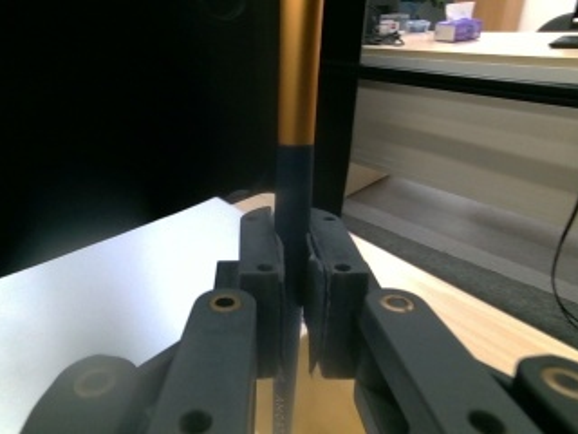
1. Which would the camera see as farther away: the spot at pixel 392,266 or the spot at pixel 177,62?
The more distant is the spot at pixel 177,62.
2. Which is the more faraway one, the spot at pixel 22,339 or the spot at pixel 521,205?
That would be the spot at pixel 521,205.
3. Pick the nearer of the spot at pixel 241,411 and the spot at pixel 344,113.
Should be the spot at pixel 241,411.
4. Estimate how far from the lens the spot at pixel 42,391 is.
Depth: 12.3 inches.
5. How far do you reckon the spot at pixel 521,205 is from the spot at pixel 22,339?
The distance is about 55.5 inches.
